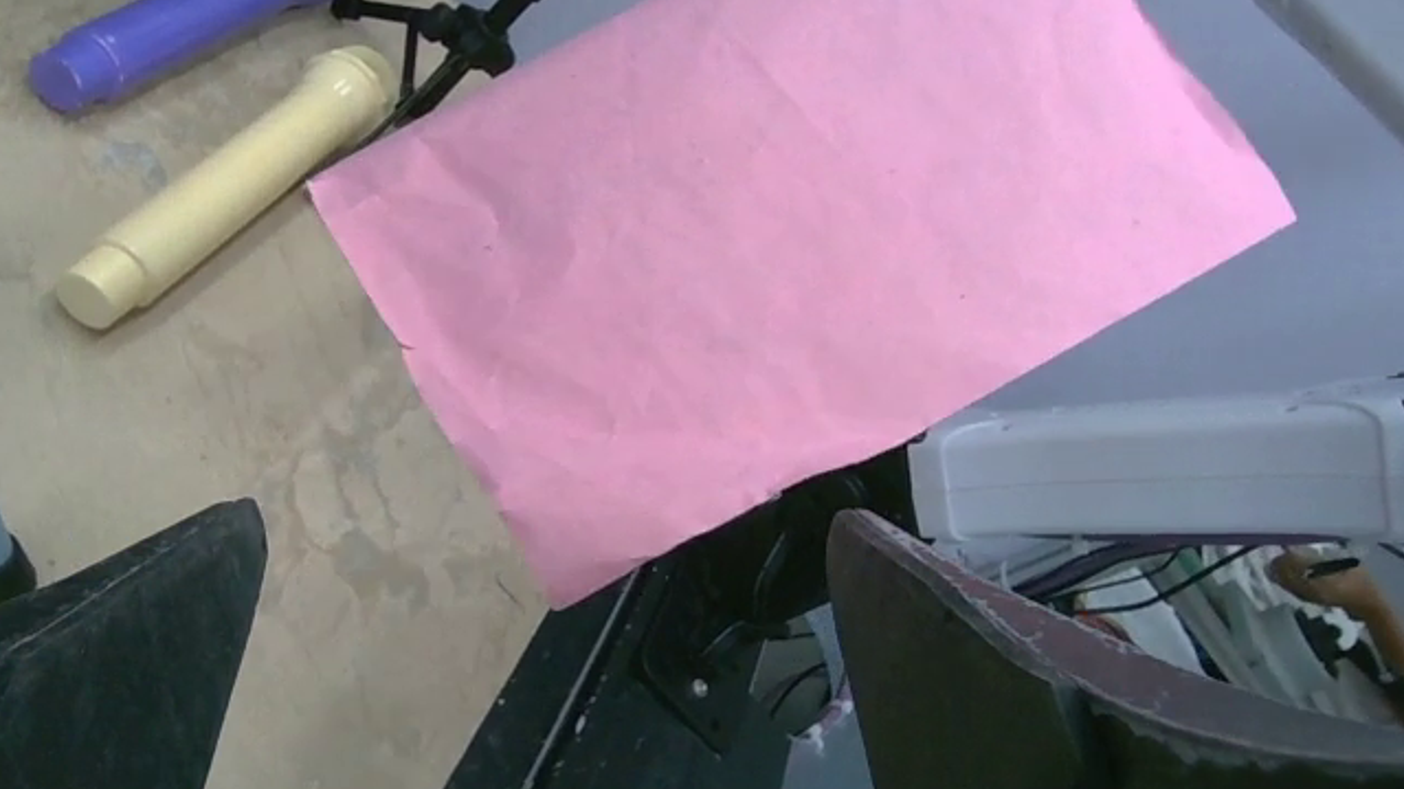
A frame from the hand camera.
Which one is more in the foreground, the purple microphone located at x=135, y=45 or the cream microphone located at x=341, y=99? the purple microphone
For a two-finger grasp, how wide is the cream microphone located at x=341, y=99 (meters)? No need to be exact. 0.03 m
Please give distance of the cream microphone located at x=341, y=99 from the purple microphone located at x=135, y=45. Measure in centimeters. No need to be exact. 10 cm
